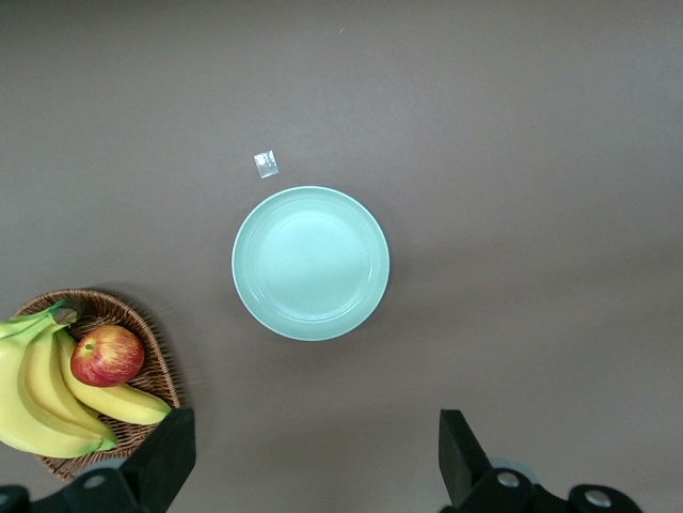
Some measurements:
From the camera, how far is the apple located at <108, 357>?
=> Approximately 19.0 inches.
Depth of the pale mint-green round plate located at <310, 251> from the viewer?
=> Approximately 21.3 inches.
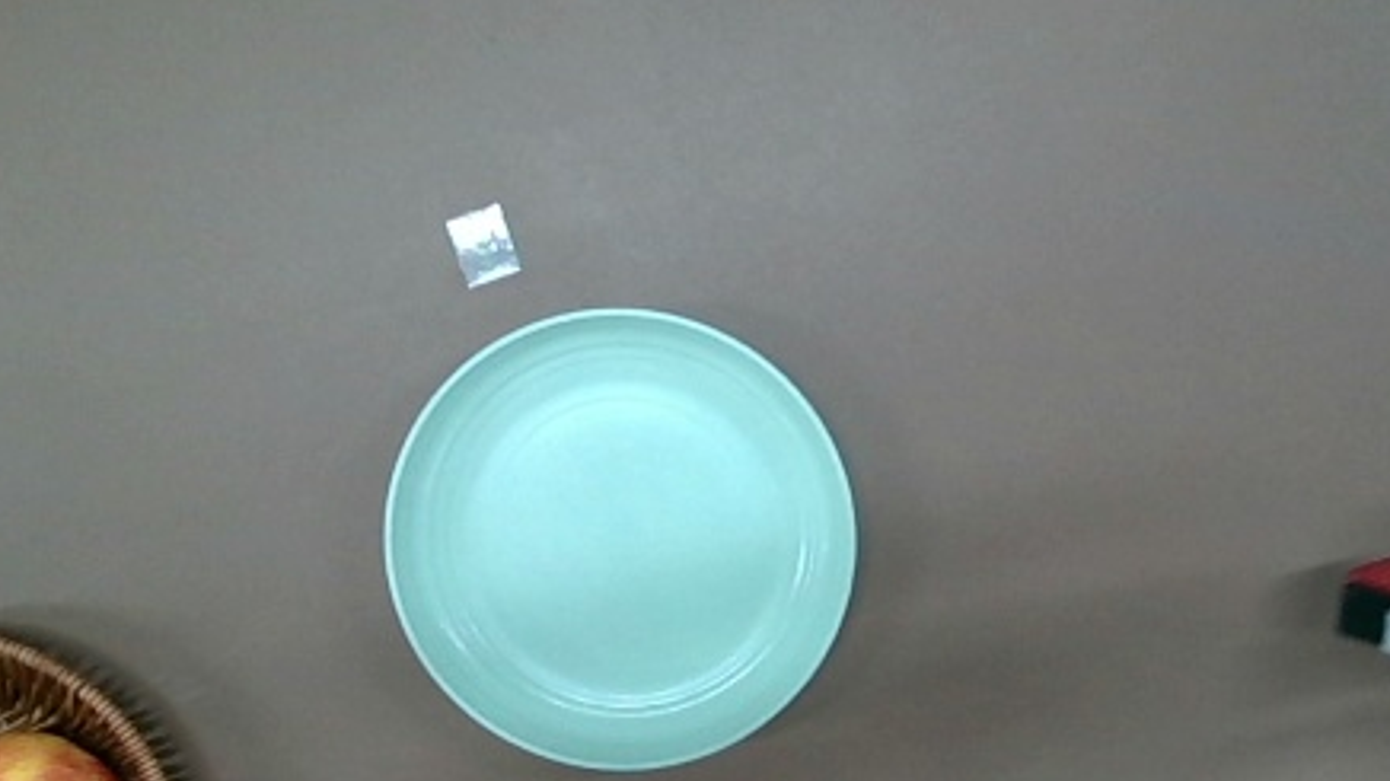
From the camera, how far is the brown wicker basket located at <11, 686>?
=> Approximately 20.6 inches.
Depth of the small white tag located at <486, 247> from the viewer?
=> Approximately 20.7 inches.
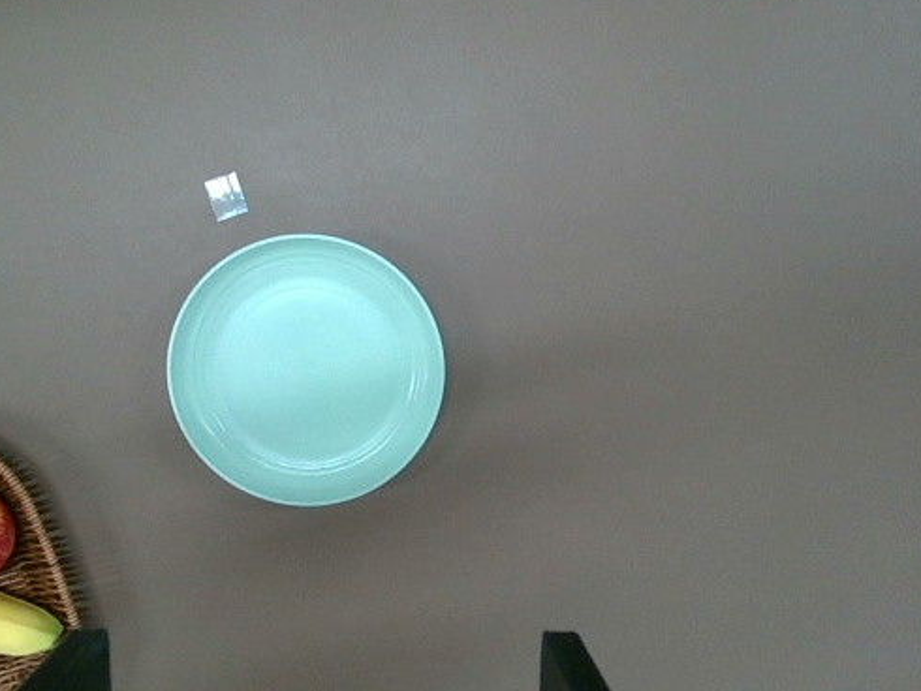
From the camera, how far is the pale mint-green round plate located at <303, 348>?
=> Approximately 21.3 inches.
